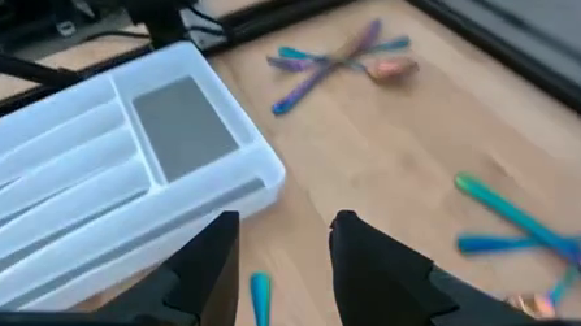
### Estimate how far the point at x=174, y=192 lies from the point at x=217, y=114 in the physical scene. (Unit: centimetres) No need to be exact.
It's about 15 centimetres.

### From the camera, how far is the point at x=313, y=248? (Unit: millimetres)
Looks like 415 millimetres.

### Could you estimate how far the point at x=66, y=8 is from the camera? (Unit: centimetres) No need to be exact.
About 227 centimetres from the camera.

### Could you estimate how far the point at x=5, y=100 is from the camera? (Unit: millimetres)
I'd estimate 599 millimetres.

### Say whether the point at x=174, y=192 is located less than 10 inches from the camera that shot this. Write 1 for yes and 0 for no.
0

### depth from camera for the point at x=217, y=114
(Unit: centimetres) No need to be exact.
That's 55 centimetres.

